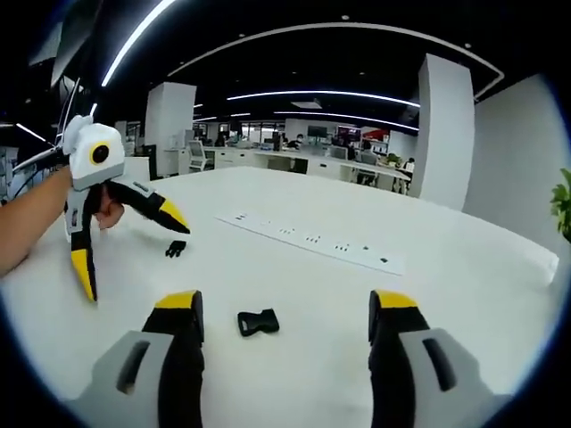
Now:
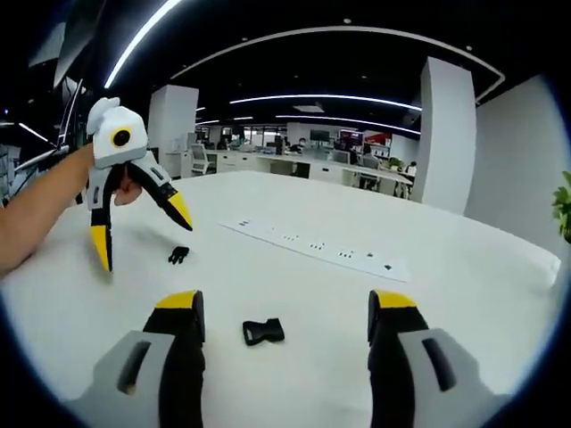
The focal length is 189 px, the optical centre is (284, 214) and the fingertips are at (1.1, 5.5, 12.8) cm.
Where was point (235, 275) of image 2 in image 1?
[231, 267]
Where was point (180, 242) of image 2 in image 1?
[177, 238]
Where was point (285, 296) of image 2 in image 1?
[280, 288]
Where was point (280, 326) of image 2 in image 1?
[274, 317]
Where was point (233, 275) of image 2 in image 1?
[229, 267]
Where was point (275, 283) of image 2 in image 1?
[270, 275]
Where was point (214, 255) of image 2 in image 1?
[211, 249]
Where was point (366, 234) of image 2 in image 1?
[362, 229]
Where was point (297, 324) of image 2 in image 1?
[292, 315]
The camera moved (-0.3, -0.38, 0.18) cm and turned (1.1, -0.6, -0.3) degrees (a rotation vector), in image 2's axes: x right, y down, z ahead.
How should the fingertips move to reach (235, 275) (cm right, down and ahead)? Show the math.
Match in image 1: (231, 267)
Lens distortion: small
Corrected for the turn = (231, 267) rotated by (-1.1, 0.6, 0.3) degrees = (233, 271)
Shift in y = 271 - 275 = -4 px, too small to triangulate
Estimated depth ~ 19.1 cm
Right of the camera ~ -5.3 cm
Down from the camera ~ 6.6 cm
From the fingertips = (right, down, depth) - fingertips = (-5.3, 6.6, 19.1) - (1.1, 5.5, 12.8) = (-6.4, 1.1, 6.3) cm
Would the fingertips close on that exact spot? no
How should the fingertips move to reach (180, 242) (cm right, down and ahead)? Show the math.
Match in image 1: (177, 238)
Lens distortion: too large to triangulate
Estimated depth ~ 23.8 cm
Right of the camera ~ -14.8 cm
Down from the camera ~ 4.1 cm
From the fingertips = (right, down, depth) - fingertips = (-14.8, 4.1, 23.8) - (1.1, 5.5, 12.8) = (-15.9, -1.4, 11.0) cm
Would the fingertips close on that exact spot? no
